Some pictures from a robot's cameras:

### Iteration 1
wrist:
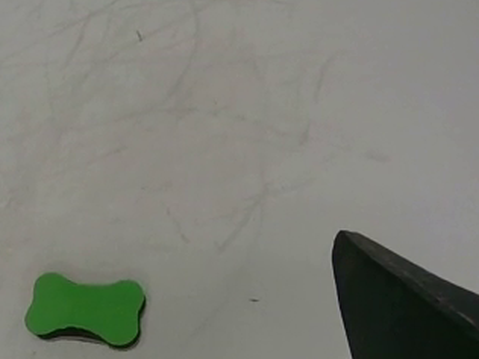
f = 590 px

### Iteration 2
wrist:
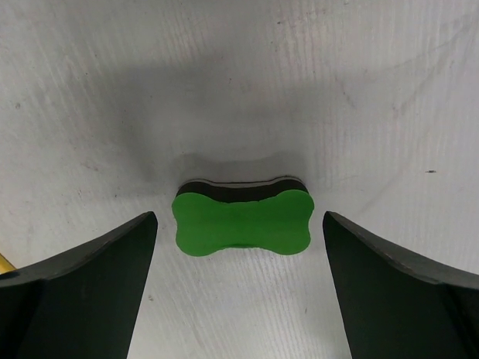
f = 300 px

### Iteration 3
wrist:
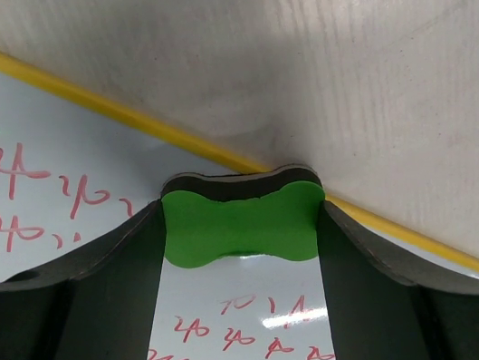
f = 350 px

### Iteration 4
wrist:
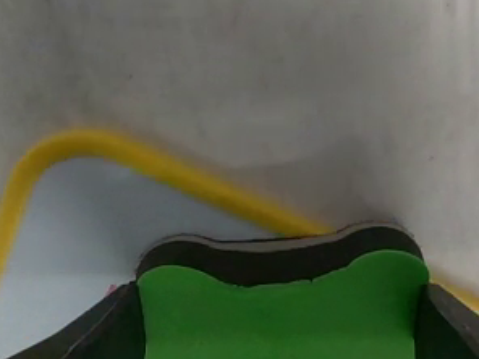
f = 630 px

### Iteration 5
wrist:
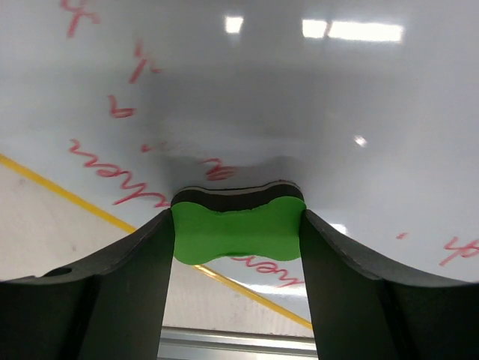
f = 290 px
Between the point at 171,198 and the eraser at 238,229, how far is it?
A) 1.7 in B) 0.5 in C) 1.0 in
A

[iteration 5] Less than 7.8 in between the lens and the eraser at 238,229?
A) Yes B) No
A

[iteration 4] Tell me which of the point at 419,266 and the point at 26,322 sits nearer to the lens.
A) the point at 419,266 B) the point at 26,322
A

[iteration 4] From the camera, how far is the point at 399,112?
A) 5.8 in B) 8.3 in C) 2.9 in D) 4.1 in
A

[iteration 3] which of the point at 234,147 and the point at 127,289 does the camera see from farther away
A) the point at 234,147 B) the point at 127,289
A

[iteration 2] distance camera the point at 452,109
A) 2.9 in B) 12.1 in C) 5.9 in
C

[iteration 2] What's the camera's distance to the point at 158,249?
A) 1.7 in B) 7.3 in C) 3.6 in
B

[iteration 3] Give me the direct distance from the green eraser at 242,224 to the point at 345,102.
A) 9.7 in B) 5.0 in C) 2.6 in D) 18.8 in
C

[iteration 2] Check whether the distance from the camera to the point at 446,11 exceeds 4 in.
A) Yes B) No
A

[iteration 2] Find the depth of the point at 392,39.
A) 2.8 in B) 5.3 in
B

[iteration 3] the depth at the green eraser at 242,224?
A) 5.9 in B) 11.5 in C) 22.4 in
A

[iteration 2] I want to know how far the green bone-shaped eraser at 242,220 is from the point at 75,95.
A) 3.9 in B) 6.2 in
A

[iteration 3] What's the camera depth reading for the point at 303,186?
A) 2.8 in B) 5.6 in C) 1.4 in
B

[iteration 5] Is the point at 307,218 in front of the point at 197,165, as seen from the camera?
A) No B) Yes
B

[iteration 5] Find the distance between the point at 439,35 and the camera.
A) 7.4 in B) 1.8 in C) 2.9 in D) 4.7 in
D

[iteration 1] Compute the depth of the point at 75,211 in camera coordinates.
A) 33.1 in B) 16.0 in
B

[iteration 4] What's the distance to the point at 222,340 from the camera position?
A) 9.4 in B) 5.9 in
B

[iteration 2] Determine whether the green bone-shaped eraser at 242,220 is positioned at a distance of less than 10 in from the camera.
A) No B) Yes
B

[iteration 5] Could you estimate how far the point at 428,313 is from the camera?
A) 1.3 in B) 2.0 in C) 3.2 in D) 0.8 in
B

